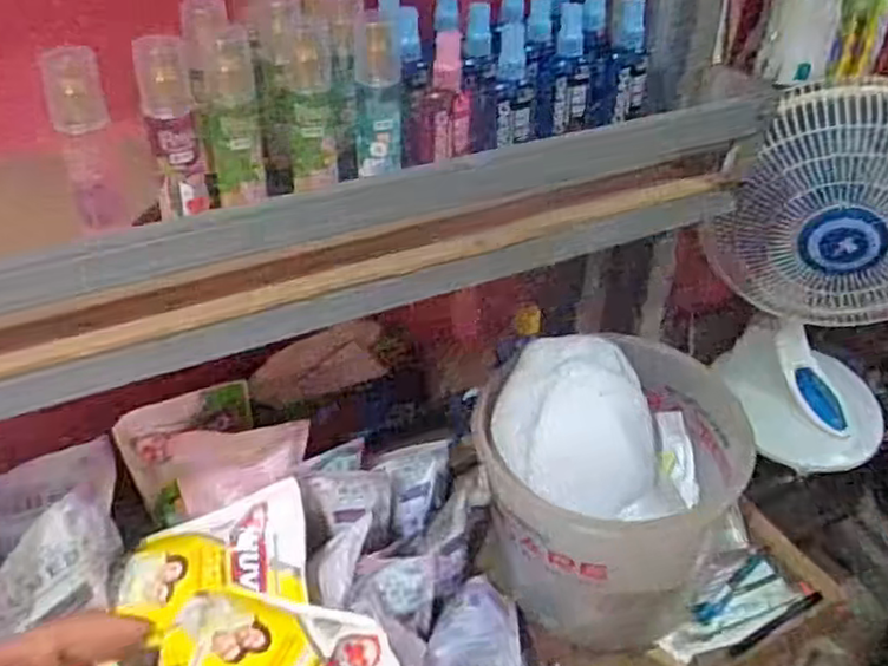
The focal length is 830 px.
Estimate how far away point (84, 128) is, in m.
0.552
